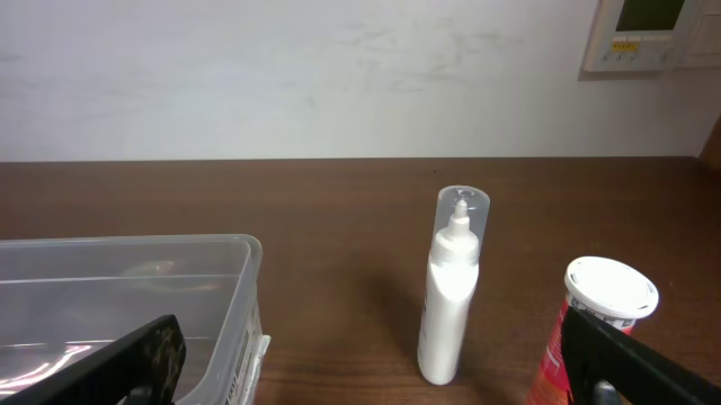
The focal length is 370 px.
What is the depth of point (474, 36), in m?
0.523
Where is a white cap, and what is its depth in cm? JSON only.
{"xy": [612, 288], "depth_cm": 15.5}
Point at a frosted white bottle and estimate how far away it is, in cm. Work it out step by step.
Pixel: (452, 277)
Edges: (427, 289), (473, 295)
Apparent size = √((473 - 427)² + (295 - 289)²) = 46 px
Actual size ≈ 2.7 cm
Distance = focal length · actual size / apparent size = 370 · 2.7 / 46 = 21.7 cm
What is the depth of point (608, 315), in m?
0.148
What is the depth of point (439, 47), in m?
0.532
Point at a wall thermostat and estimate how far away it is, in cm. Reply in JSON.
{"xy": [642, 33], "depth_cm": 50.5}
